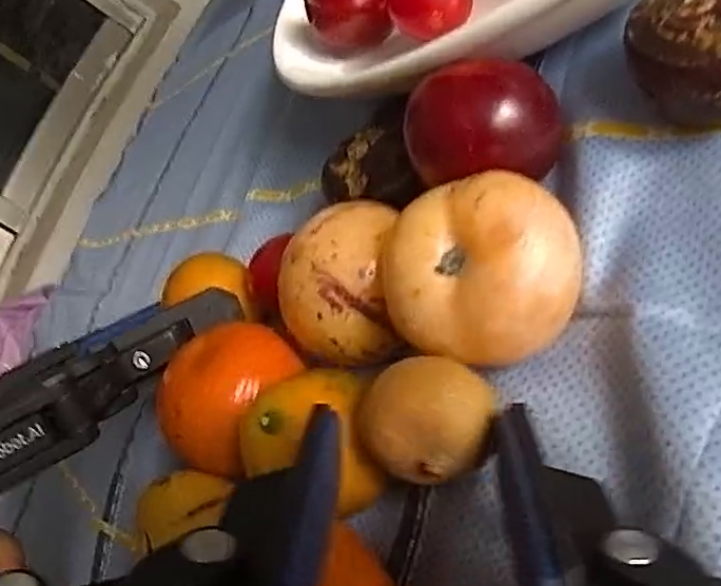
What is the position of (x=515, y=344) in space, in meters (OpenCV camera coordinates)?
(0.031, 0.010, 0.127)

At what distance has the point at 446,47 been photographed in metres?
0.152

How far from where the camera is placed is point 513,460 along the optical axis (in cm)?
10.2

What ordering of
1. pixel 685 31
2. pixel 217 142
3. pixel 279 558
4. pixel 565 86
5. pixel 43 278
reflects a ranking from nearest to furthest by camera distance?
pixel 279 558, pixel 685 31, pixel 565 86, pixel 217 142, pixel 43 278

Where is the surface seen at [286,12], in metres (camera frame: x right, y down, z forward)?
(-0.036, -0.128, 0.277)

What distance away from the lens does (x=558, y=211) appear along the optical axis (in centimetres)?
12.3

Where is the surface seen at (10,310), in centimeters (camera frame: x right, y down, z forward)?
(-54.7, 3.2, 90.5)

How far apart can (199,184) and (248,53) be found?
0.410ft

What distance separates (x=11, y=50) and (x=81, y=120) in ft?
0.826

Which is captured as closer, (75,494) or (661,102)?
(661,102)

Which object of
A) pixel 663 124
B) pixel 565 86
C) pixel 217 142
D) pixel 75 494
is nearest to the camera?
pixel 663 124

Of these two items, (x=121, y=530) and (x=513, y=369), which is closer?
(x=513, y=369)

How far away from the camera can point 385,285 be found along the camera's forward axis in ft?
0.472

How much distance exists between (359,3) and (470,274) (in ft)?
0.480

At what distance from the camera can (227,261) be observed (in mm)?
218

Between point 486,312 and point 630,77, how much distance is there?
0.077 meters

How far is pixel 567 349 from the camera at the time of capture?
0.438 ft

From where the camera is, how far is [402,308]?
139 millimetres

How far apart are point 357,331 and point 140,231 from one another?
30.0 centimetres

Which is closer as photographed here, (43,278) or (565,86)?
(565,86)

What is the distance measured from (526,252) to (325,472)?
5.6cm

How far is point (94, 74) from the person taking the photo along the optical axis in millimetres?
1330

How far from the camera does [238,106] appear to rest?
1.236 feet
